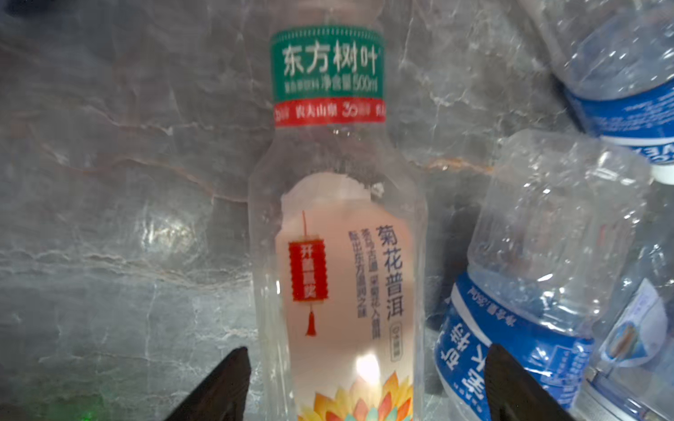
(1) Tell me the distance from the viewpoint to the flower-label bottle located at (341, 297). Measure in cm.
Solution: Around 9.0 centimeters
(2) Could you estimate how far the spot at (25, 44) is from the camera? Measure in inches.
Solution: Around 4.7 inches
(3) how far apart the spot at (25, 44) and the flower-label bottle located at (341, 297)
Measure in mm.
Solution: Around 143 millimeters
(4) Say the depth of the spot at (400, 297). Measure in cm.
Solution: Around 9.6 centimeters
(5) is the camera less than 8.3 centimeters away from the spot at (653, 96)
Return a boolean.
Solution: False
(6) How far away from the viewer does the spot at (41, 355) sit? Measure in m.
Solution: Around 0.147 meters
